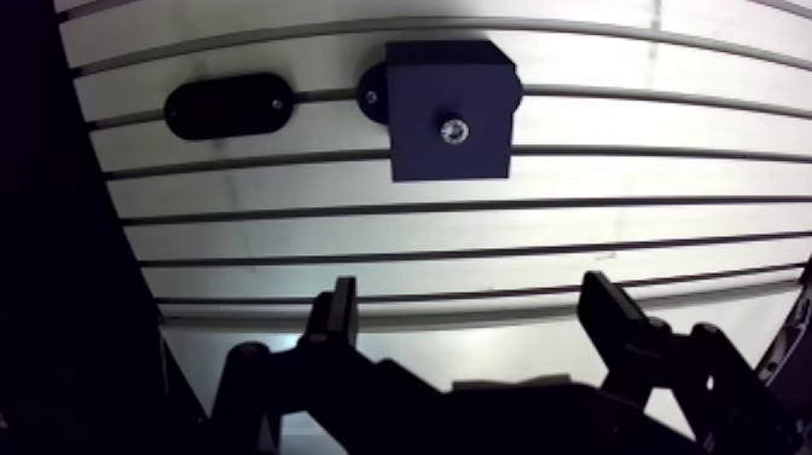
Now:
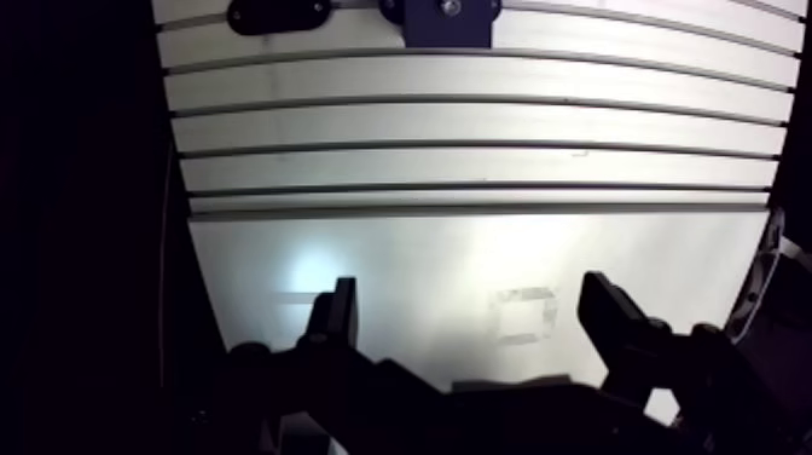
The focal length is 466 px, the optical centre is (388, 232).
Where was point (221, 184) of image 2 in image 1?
[191, 293]
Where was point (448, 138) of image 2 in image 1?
[449, 249]
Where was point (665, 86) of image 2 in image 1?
[711, 175]
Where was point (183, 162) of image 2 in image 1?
[144, 270]
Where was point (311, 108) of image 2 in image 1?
[281, 220]
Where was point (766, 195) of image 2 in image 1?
[801, 270]
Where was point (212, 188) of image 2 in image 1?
[181, 295]
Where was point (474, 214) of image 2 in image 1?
[478, 324]
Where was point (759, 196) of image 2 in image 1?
[793, 273]
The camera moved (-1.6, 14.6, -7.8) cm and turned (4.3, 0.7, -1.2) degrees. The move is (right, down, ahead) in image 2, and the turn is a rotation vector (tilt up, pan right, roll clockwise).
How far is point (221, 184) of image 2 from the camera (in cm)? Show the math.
Same point in image 1: (191, 293)
Lens distortion: too large to triangulate
Depth ≈ 51.1 cm
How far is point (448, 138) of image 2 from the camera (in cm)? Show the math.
Same point in image 1: (449, 249)
Lens distortion: small
Without the rotation = (449, 249) rotated by (-4.3, -0.7, 1.2) degrees = (443, 285)
Disparity in y = 285 − 138 = 147 px
Pixels from centre = 285 − 232 = 53 px
Depth = (focal length × move down − pixels from centre × move ahead) / disparity = (466 × 14.6 − 53 × (-7.8)) / 147 = (6803.6 − (-413.4)) / 147 = 7217 / 147 = 49.1 cm
